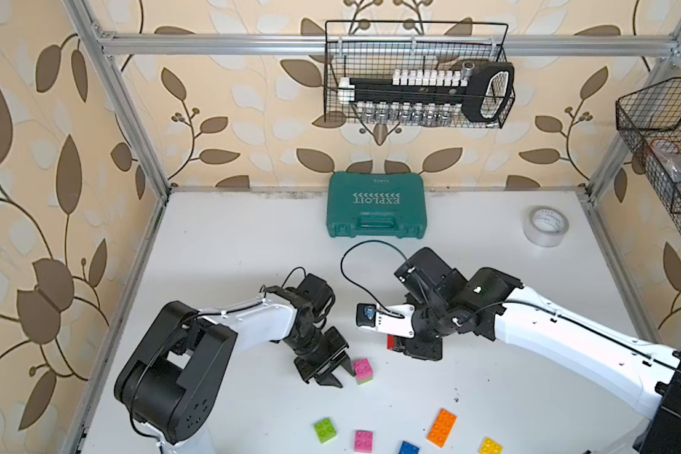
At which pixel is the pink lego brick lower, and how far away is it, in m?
(363, 438), 0.820 m
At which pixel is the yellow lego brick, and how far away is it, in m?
(489, 449), 0.814 m
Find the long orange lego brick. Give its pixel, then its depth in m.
(442, 424), 0.838 m
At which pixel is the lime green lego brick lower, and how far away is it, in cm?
(325, 430), 82.4 cm
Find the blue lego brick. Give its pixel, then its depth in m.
(407, 453), 0.802 m
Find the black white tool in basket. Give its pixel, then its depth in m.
(485, 92), 0.852 m
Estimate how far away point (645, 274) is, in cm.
107.1
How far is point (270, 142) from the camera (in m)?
1.142
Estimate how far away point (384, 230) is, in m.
1.115
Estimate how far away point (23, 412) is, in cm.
76.1
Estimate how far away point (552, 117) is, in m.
1.092
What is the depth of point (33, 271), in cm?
78.2
